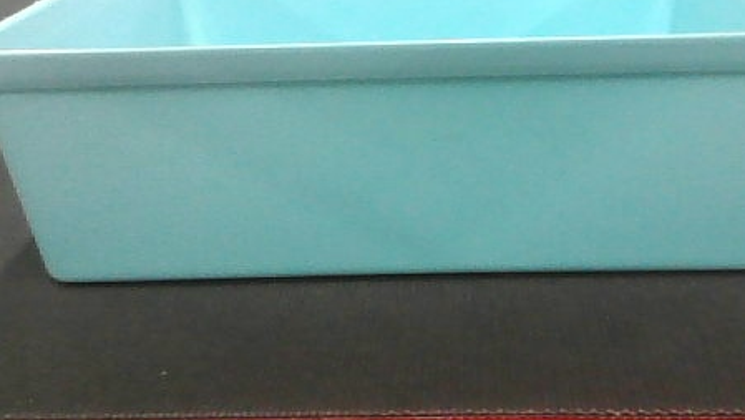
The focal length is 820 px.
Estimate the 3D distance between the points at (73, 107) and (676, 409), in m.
0.23
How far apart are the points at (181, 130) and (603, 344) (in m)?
0.17
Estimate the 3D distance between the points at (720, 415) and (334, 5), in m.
0.35
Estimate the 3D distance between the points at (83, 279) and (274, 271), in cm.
7.8
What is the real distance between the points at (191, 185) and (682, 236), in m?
0.19
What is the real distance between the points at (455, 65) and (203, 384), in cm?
13.8
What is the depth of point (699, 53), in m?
0.28
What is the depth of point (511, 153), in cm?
30.4
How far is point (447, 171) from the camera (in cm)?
30.8
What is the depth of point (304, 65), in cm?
28.6
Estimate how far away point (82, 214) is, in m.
0.32
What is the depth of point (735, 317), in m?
0.30
